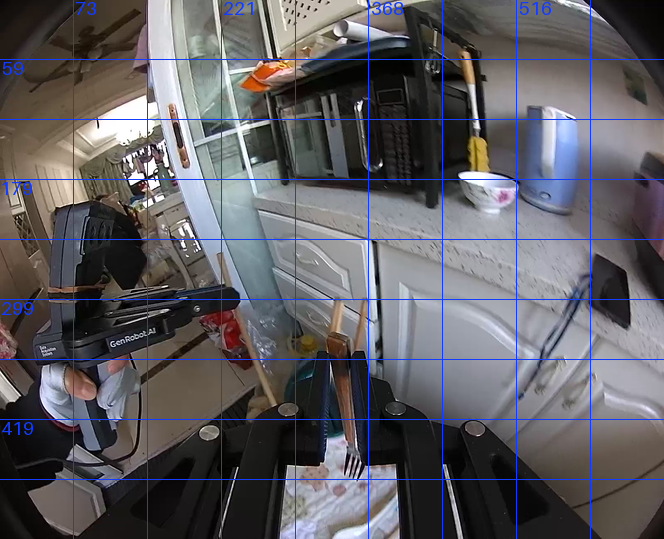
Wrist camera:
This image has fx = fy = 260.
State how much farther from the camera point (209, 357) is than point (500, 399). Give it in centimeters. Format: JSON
{"value_cm": 84.1}
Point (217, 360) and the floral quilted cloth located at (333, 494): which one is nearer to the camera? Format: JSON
{"value": "floral quilted cloth located at (333, 494)"}
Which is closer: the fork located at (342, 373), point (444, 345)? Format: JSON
{"value": "fork located at (342, 373)"}
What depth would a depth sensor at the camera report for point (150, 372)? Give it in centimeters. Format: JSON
{"value_cm": 120.6}
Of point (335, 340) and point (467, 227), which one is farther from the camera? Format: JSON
{"value": "point (467, 227)"}
